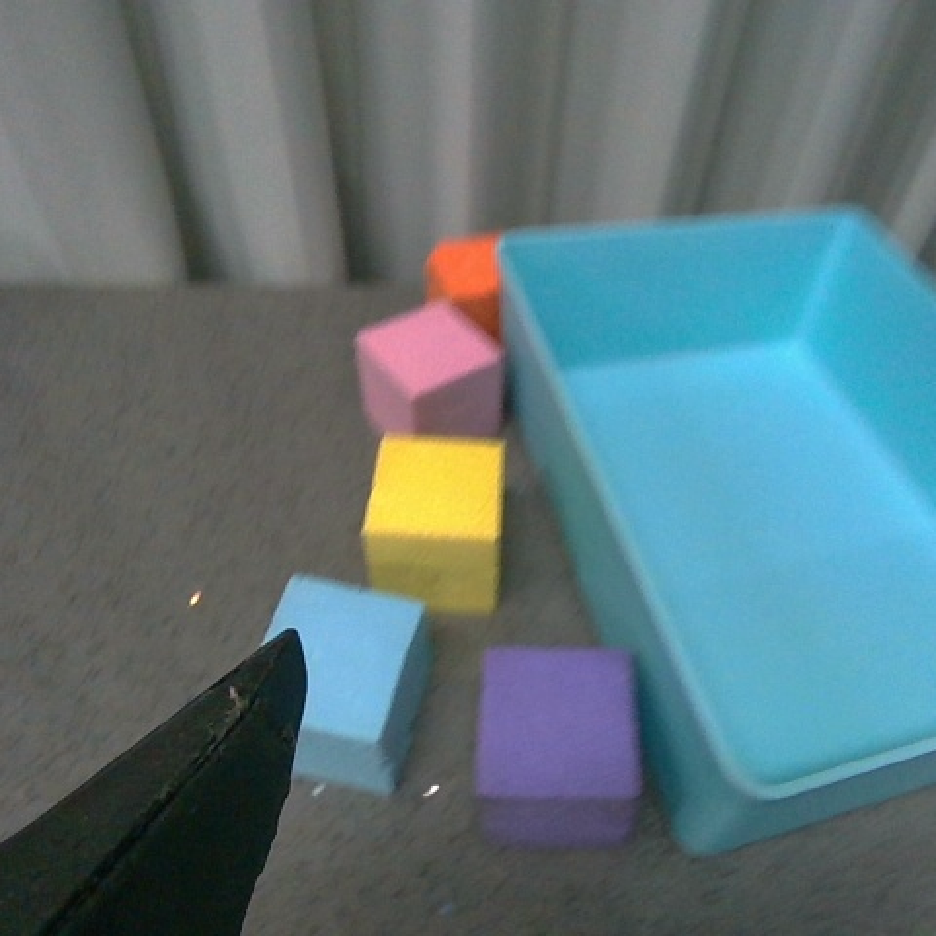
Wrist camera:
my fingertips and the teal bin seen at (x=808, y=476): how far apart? 38.6 cm
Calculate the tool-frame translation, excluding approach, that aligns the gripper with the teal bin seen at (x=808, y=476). right: 14.5 cm / down: 15.9 cm
